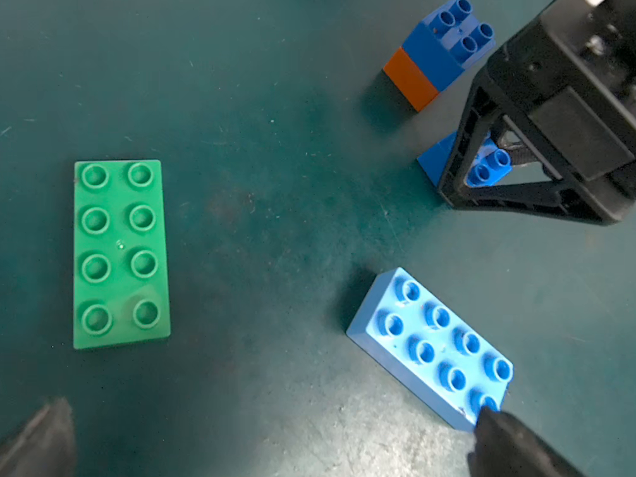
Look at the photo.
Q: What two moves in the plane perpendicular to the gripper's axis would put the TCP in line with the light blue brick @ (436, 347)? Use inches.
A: 2.6 in to the right, then 1.6 in down
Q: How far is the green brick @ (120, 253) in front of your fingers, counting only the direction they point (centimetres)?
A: about 6.5 cm
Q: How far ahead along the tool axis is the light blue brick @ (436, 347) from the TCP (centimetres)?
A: about 6.6 cm
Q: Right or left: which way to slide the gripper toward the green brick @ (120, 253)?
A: left
